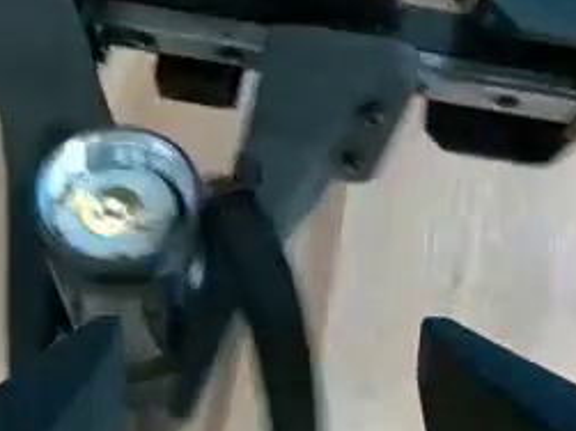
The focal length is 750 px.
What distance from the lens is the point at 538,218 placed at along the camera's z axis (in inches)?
11.05

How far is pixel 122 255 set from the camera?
5.30 inches

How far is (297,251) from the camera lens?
0.857 ft

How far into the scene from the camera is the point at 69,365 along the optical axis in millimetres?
84

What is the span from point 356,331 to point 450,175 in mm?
79

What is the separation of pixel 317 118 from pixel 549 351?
13.4 cm

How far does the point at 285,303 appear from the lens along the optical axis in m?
0.153

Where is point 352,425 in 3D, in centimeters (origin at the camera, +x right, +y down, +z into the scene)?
(1.9, 6.4, 22.5)

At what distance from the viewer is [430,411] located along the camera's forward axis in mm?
102

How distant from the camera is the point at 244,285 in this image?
0.497ft

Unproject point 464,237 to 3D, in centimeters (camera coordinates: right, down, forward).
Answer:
(6.3, 0.8, 27.3)

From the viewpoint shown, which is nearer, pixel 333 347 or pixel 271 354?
pixel 271 354

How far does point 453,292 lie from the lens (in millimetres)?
259

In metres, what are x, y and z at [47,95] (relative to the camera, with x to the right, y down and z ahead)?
(-0.052, -0.026, 0.154)

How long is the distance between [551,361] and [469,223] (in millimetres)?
57

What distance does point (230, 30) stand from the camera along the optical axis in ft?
0.565

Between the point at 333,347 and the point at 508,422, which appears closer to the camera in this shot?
the point at 508,422

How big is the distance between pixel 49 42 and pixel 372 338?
0.142 metres

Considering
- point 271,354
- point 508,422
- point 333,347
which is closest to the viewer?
point 508,422

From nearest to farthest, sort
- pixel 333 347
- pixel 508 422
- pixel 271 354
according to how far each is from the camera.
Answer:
pixel 508 422 → pixel 271 354 → pixel 333 347

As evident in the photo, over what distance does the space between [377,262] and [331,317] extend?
0.094 ft

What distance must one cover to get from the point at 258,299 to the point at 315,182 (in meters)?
0.029
